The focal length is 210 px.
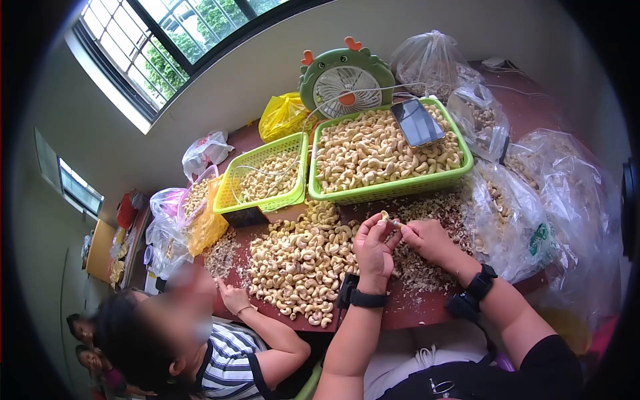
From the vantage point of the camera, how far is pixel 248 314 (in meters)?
0.387

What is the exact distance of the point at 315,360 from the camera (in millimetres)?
384

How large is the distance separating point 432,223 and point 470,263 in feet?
0.319

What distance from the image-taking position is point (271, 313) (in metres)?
0.432

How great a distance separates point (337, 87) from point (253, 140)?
570 millimetres

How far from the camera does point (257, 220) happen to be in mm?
598

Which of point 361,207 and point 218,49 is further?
point 218,49

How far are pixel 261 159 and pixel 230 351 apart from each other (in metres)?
0.590

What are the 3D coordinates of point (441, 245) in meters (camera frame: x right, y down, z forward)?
(0.190, 0.058, 0.296)

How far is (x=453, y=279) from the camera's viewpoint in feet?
1.040

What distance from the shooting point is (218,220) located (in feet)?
2.004

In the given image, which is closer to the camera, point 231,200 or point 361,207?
point 361,207

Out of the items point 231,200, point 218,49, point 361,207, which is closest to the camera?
point 361,207

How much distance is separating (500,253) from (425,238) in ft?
0.553

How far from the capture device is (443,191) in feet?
1.336

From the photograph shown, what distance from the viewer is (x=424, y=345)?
37.4 centimetres

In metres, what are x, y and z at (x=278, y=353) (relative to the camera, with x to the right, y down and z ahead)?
(-0.094, 0.286, 0.327)

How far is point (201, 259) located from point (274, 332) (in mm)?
456

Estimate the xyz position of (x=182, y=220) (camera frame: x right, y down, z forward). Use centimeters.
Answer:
(-61.6, 4.8, 72.5)

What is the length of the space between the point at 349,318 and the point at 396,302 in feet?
0.320

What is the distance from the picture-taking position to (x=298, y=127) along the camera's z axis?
2.115ft

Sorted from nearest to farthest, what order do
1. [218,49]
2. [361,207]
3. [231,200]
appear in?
[361,207], [231,200], [218,49]
